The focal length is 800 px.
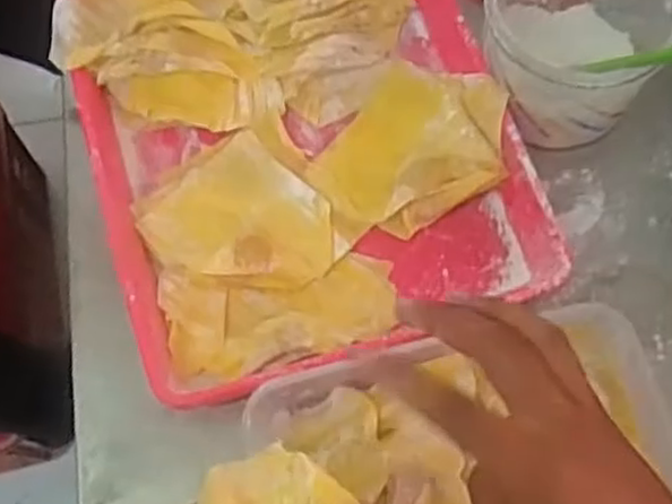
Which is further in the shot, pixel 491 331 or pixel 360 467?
pixel 360 467

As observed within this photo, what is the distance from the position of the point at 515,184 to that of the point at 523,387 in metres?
0.23

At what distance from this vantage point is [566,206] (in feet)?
1.92

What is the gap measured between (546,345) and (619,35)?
0.34 meters

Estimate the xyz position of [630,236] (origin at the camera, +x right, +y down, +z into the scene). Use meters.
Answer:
(0.207, -0.011, 0.572)

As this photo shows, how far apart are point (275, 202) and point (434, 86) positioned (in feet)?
0.49

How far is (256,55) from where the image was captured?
1.926 ft

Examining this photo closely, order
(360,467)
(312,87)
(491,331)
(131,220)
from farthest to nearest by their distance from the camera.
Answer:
1. (312,87)
2. (131,220)
3. (360,467)
4. (491,331)

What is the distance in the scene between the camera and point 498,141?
55.2 cm

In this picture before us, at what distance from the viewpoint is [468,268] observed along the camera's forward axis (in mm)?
554

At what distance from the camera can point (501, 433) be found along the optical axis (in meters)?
0.32

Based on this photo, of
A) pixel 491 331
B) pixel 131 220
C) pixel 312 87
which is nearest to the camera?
pixel 491 331

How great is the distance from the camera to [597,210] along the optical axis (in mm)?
580

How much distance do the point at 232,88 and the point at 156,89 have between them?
0.06 meters

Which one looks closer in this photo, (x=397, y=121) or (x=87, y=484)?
(x=87, y=484)

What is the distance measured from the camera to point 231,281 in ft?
1.82

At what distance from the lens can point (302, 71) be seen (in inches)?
23.18

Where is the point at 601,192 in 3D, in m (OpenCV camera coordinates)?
(0.192, -0.043, 0.586)

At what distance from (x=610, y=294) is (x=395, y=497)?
21.0 centimetres

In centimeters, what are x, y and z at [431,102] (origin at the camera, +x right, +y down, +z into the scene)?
(7.1, -11.2, 59.6)

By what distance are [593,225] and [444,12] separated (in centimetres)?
18.8

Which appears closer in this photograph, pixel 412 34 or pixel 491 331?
pixel 491 331

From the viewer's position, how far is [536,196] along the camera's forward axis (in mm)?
526
